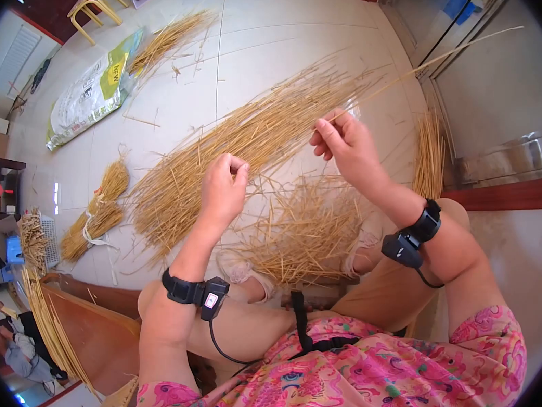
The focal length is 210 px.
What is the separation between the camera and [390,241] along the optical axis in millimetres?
246

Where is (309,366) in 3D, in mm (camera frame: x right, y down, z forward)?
(54, 226, 225)

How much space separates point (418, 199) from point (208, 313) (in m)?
0.34

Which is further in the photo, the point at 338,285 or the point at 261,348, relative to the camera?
the point at 338,285

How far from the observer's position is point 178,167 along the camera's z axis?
721mm

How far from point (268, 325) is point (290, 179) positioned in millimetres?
468

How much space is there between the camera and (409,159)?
666 mm

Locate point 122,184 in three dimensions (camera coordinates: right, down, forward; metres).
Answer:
(-0.632, -0.077, 0.729)

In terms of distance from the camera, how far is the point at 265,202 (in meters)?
0.72

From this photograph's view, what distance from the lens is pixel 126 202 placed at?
2.505ft

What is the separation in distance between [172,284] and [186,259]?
4.6 cm

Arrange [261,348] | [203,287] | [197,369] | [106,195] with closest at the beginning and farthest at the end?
[203,287] < [261,348] < [197,369] < [106,195]

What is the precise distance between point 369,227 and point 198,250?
0.57m

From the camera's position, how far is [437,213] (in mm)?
216

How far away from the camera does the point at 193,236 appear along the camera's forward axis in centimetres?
27.7

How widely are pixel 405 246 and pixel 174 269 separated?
1.057 feet

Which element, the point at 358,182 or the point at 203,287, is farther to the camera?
the point at 203,287

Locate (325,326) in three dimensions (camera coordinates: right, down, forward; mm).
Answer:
(107, 242, 354)

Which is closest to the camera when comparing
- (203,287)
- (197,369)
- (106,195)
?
(203,287)

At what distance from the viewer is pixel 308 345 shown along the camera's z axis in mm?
307

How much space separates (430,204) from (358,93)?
0.66m

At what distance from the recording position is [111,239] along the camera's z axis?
30.30 inches
